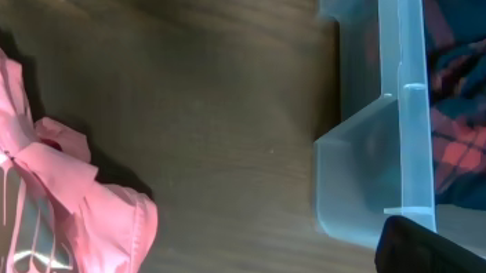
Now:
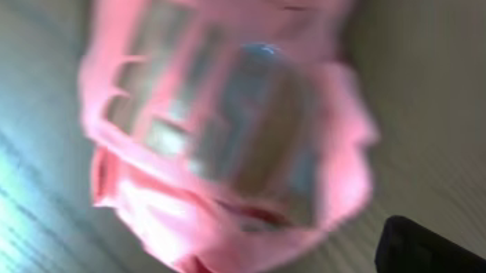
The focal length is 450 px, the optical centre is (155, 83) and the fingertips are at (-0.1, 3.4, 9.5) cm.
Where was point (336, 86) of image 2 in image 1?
[43, 159]
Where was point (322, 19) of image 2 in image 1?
[1, 125]
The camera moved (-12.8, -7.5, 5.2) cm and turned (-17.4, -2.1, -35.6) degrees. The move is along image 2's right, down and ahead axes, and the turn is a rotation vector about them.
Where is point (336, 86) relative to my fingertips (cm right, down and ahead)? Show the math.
Match in image 1: (43, 159)
Lens distortion: small
With the camera's turn undone = (43, 159) rotated by (17.4, 2.1, 35.6) degrees = (76, -46)
Disparity in x = 76 − 336 = -260 px
Pixels from centre = 76 − 155 = -79 px
Depth = (focal length × move right − pixels from centre × move ahead) / disparity = (450 × (-12.8) − (-79) × 5.2) / (-260) = (-5760 − (-410.8)) / (-260) = -5349.2 / (-260) = 20.6 cm
Right of the camera = (x − centre x) × depth / focal length = (336 − 155) × 20.6 / 450 = 8.3 cm
Down from the camera = (y − centre y) × depth / focal length = (86 − 83) × 20.6 / 450 = 0.1 cm
Offset = (right, down, depth) − fingertips = (8.3, 0.1, 20.6) − (-0.1, 3.4, 9.5) = (8.4, -3.3, 11.1) cm
Is that point where the fingertips would close? no
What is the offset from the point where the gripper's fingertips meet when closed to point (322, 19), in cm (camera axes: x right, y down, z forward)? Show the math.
Match in image 1: (1, 125)
Lens distortion: small
With the camera's turn undone = (1, 125) rotated by (17.4, 2.1, 35.6) degrees = (58, -102)
Disparity in x = 58 − 322 = -264 px
Pixels from centre = 58 − 155 = -97 px
Depth = (focal length × move right − pixels from centre × move ahead) / disparity = (450 × (-12.8) − (-97) × 5.2) / (-264) = (-5760 − (-504.4)) / (-264) = -5255.6 / (-264) = 19.9 cm
Right of the camera = (x − centre x) × depth / focal length = (322 − 155) × 19.9 / 450 = 7.4 cm
Down from the camera = (y − centre y) × depth / focal length = (19 − 83) × 19.9 / 450 = -2.8 cm
Offset = (right, down, depth) − fingertips = (7.4, -2.8, 19.9) − (-0.1, 3.4, 9.5) = (7.5, -6.2, 10.4) cm
Is that point where the fingertips would close? no
